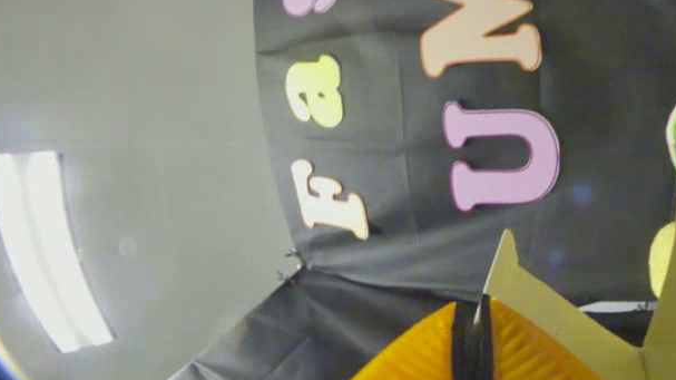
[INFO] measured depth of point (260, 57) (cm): 124.9
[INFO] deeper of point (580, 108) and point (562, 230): point (562, 230)
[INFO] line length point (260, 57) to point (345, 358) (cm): 119.3
